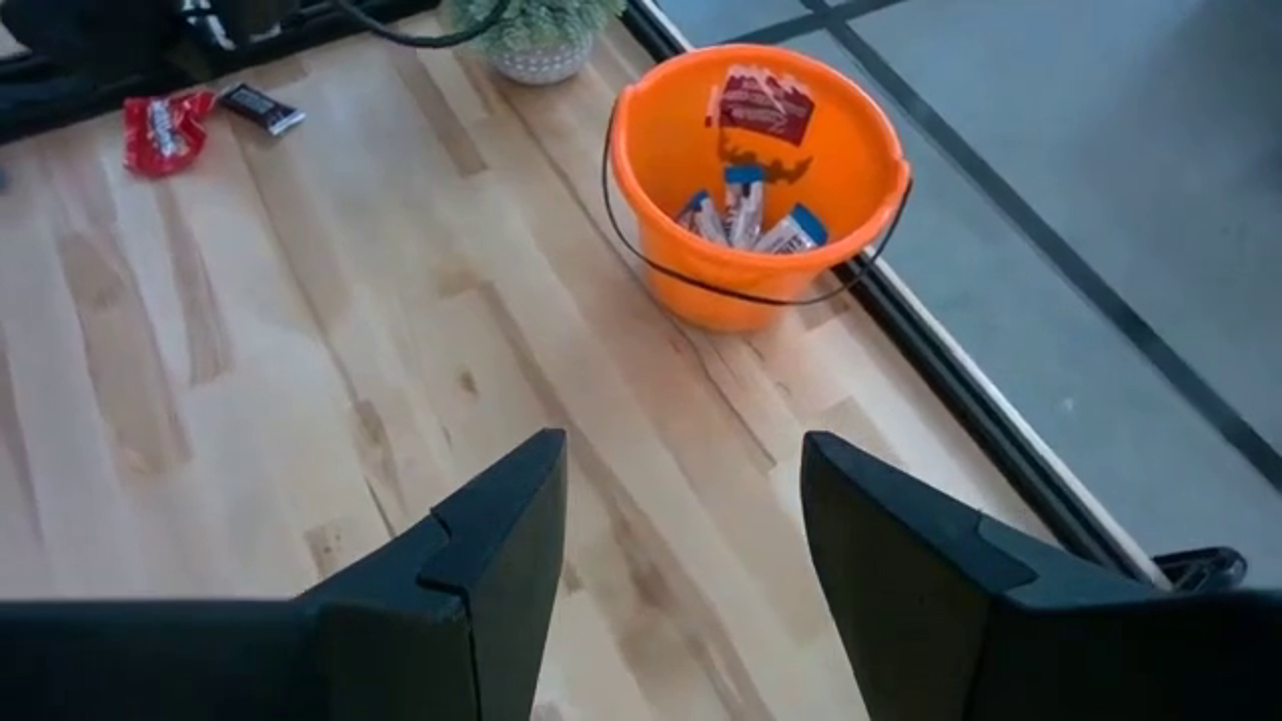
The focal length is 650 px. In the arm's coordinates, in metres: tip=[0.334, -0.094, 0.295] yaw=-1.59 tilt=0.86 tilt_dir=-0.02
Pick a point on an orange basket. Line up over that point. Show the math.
Orange basket: at (758, 179)
Spot straight below the gripper: (652, 640)
Gap right in the picture ≈ 0.072 m
Gap up in the picture ≈ 0.293 m
Picture right, in the arm's axes = (cos(yaw), sin(yaw)) = (cos(-1.59), sin(-1.59)) = (-0.019, -1.000)
Picture up, in the arm's axes = (-sin(yaw), cos(yaw)) = (1.000, -0.019)
Move = gap right × picture right + gap up × picture up = 0.072 × (-0.019, -1.000) + 0.293 × (1.000, -0.019) = (0.292, -0.078) m
Goal = tip + move = (0.334, -0.094) + (0.292, -0.078) = (0.626, -0.172) m
Length of the move = √(0.292² + (-0.078)²) = 0.302 m
Already lined up (within 0.02 m)? 0.302 ≥ 0.02, so no
